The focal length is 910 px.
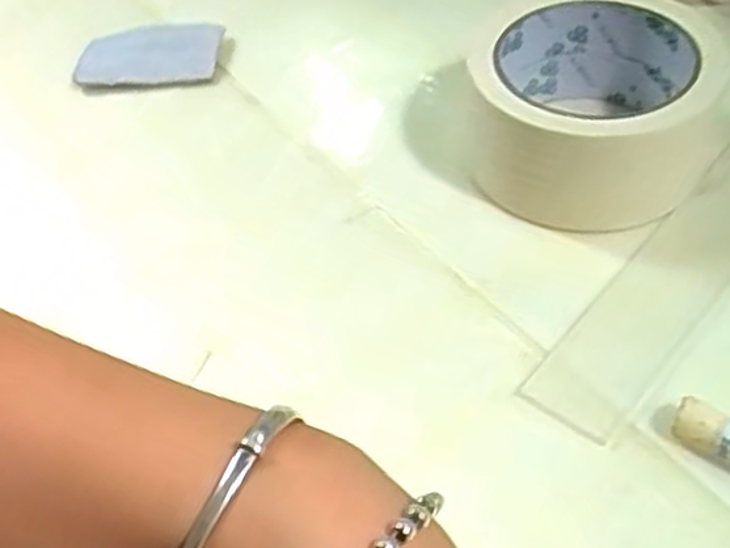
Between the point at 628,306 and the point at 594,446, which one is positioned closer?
the point at 594,446

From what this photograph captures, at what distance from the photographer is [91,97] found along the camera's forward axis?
17.72 inches

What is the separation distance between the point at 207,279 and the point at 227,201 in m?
0.038

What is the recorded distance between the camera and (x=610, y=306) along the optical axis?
0.327m

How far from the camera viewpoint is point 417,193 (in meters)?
0.382

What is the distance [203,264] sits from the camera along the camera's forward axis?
0.428 metres

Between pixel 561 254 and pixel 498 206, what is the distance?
1.28 inches

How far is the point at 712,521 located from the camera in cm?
27.1

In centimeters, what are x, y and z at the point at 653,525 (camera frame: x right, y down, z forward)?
(8.7, 7.6, 27.3)

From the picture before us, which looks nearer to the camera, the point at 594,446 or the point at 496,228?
the point at 594,446

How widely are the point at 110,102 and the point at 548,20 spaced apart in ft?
0.697

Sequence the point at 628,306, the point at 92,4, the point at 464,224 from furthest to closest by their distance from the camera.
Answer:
the point at 92,4, the point at 464,224, the point at 628,306

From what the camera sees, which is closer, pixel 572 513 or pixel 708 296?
pixel 572 513

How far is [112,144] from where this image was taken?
44.3cm

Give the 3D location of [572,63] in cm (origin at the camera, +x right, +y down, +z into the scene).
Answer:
(9.1, -9.2, 39.6)

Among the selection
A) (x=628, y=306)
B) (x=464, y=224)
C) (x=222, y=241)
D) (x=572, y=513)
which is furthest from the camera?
(x=222, y=241)

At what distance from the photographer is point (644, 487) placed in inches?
11.10

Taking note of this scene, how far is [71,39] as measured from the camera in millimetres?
490

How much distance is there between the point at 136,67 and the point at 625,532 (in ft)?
1.026

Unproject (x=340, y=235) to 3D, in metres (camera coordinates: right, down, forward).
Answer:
(-0.011, -0.017, 0.392)

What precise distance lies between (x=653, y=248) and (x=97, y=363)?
21.7 cm

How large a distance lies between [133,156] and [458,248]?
0.175 m

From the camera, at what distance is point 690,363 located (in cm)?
31.5
